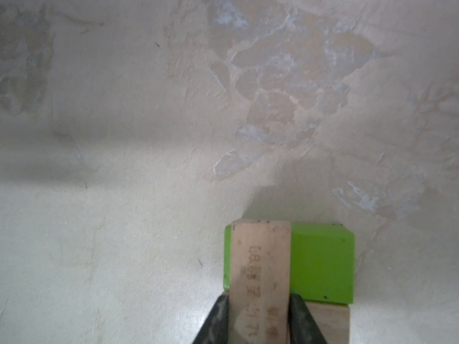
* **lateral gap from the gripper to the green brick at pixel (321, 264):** Right 1.1 inches
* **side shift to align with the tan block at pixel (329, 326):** Right 1.2 inches
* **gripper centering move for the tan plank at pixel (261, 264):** Right 0.1 inches, up 0.9 inches
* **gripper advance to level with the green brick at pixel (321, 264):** 0.4 inches
